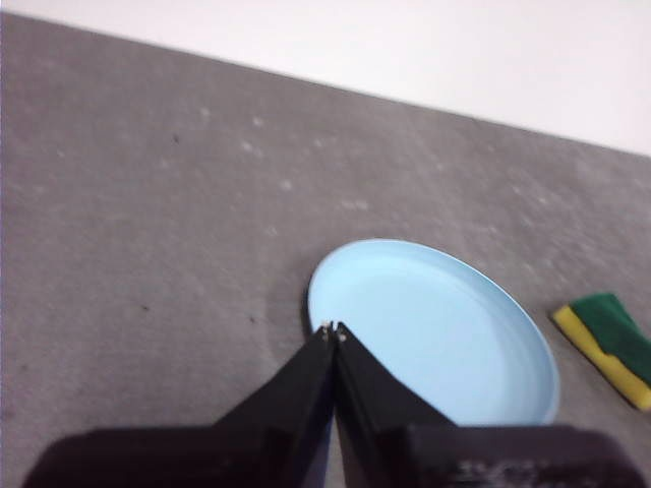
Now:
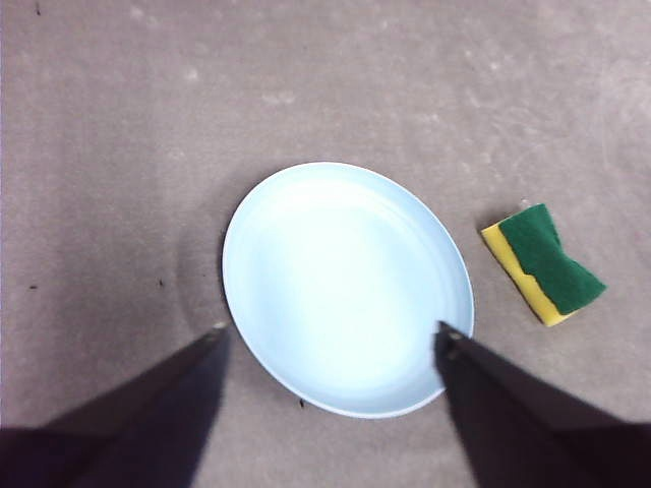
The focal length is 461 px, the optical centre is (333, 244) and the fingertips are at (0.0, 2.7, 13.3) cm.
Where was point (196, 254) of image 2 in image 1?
[283, 302]
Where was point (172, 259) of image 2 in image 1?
[262, 303]
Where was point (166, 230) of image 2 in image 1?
[259, 282]
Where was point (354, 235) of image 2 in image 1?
[429, 303]
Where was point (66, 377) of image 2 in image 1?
[163, 380]
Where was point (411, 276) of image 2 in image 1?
[487, 344]
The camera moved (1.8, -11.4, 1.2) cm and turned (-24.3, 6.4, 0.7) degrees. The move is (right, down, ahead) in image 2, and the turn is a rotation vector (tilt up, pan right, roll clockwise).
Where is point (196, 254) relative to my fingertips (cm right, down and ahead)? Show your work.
In image 1: (283, 302)
Lens distortion: small
With the camera's turn undone = (283, 302) rotated by (24.3, -6.4, -0.7) degrees = (226, 102)
Parallax in y = 102 - 254 = -152 px
Pixels from centre = 102 - 244 = -142 px
Depth = (focal length * move down - pixels from centre * move ahead) / parallax = (461 * (-11.4) - (-142) * 1.2) / (-152) = (-5255.4 - (-170.4)) / (-152) = -5085 / (-152) = 33.5 cm
Right of the camera = (x - centre x) * depth / focal length = (196 - 333) * 33.5 / 461 = -10.0 cm
Down from the camera = (y - centre y) * depth / focal length = (254 - 244) * 33.5 / 461 = 0.7 cm
Offset = (right, down, depth) - fingertips = (-10.0, 0.7, 33.5) - (0.0, 2.7, 13.3) = (-10.0, -2.0, 20.2) cm
Would closing now pinch that exact spot? no
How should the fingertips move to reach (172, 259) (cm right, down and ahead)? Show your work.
In image 1: (262, 303)
Lens distortion: small
With the camera's turn undone = (262, 303) rotated by (24.3, -6.4, -0.7) degrees = (203, 103)
Parallax in y = 103 - 259 = -156 px
Pixels from centre = 103 - 244 = -141 px
Depth = (focal length * move down - pixels from centre * move ahead) / parallax = (461 * (-11.4) - (-141) * 1.2) / (-156) = (-5255.4 - (-169.2)) / (-156) = -5086.2 / (-156) = 32.6 cm
Right of the camera = (x - centre x) * depth / focal length = (172 - 333) * 32.6 / 461 = -11.4 cm
Down from the camera = (y - centre y) * depth / focal length = (259 - 244) * 32.6 / 461 = 1.1 cm
Offset = (right, down, depth) - fingertips = (-11.4, 1.1, 32.6) - (0.0, 2.7, 13.3) = (-11.4, -1.6, 19.3) cm
Would closing now pinch that exact spot? no
